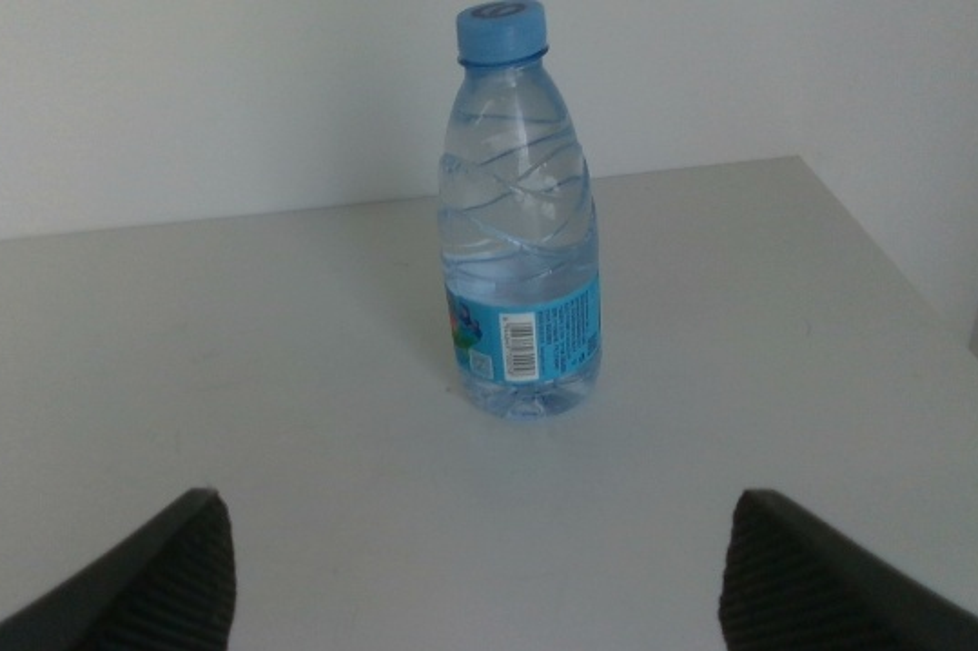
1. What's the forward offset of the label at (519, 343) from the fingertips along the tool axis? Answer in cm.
It's 19.8 centimeters.
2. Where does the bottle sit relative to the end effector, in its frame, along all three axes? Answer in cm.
Estimate: 2.2 centimeters to the right, 1.2 centimeters up and 19.2 centimeters forward.
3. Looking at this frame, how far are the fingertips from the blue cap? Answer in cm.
Roughly 20.3 centimeters.
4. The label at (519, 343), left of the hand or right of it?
Right, judging by the image.
